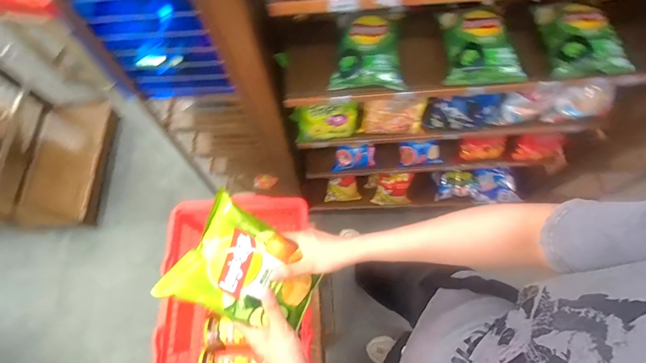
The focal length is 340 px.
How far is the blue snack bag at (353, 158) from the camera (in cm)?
122.5
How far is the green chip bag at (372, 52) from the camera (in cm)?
79.7
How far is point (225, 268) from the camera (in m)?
0.492
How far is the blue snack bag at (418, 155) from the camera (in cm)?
120.8
